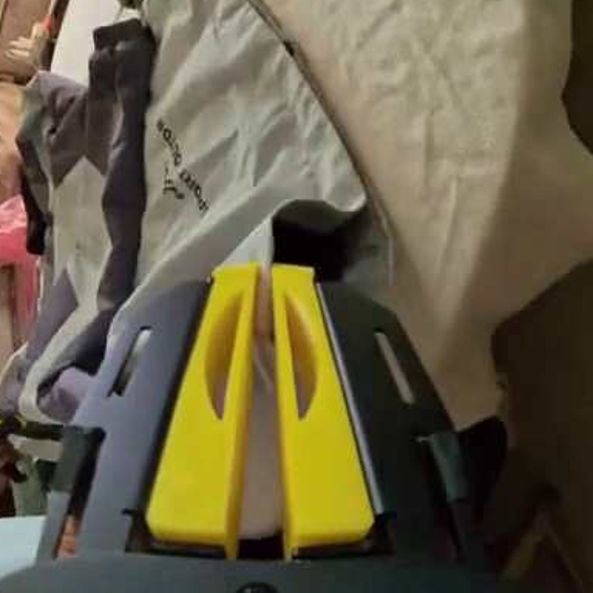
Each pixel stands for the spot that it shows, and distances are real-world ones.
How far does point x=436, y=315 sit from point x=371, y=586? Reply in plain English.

approx 21.8 cm

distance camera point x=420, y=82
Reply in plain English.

It's about 24.6 cm away.

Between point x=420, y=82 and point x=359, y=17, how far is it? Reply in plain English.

Just about 8.0 cm.

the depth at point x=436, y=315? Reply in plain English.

I'd say 25.4 cm.

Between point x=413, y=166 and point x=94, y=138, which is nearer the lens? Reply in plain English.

Pretty sure it's point x=413, y=166.

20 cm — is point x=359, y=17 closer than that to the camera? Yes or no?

no

